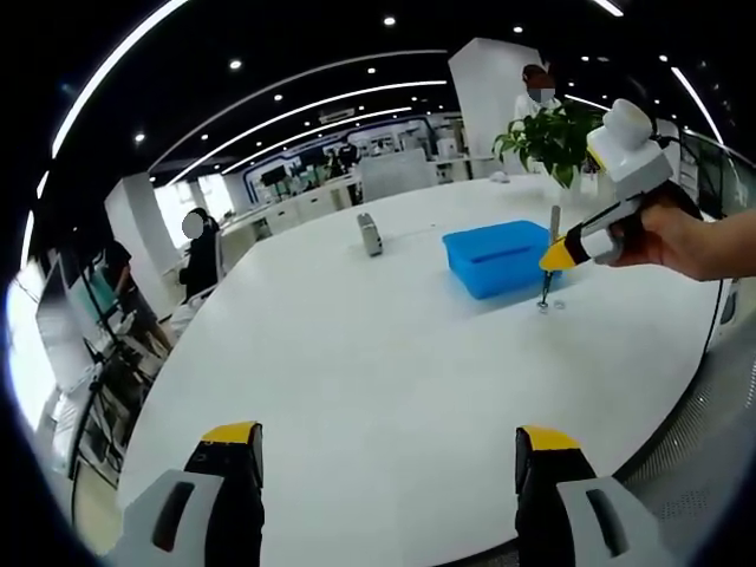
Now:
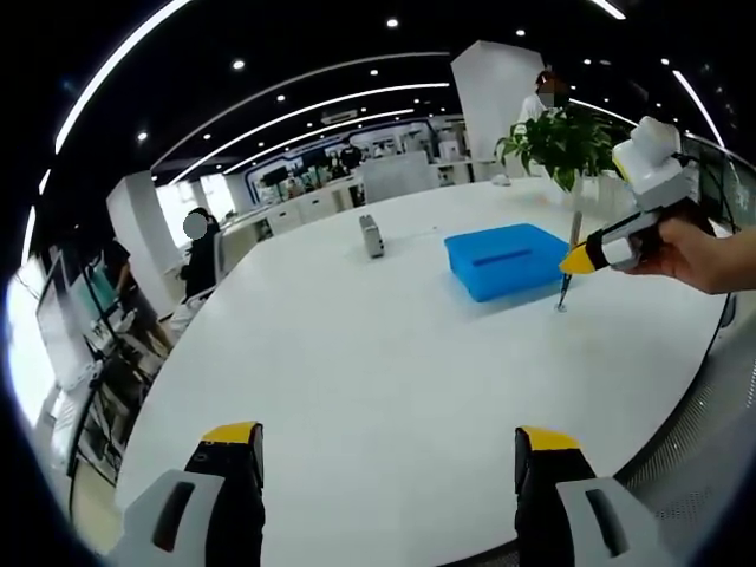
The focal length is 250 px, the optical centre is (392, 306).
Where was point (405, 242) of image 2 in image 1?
[404, 240]
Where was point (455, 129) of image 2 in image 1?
[453, 126]
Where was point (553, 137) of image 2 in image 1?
[551, 134]
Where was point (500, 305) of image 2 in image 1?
[499, 302]
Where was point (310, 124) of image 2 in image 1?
[307, 123]
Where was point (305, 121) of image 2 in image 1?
[302, 120]
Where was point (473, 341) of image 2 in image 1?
[472, 339]
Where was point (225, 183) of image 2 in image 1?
[223, 183]
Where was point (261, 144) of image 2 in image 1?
[259, 144]
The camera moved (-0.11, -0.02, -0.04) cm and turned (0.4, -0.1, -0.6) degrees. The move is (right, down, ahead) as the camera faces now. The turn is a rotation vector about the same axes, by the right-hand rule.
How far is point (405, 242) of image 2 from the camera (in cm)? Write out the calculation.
In image 1: (404, 240)
Lens distortion: small
With the camera's turn undone = (404, 240) rotated by (-0.4, 0.1, 0.6) degrees = (405, 242)
Disparity in x = 405 − 405 = 0 px, too small to triangulate
Estimated depth ≈ 55.0 cm
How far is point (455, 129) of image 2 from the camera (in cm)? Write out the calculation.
In image 1: (453, 126)
Lens distortion: too large to triangulate
Estimated depth ≈ 407.8 cm
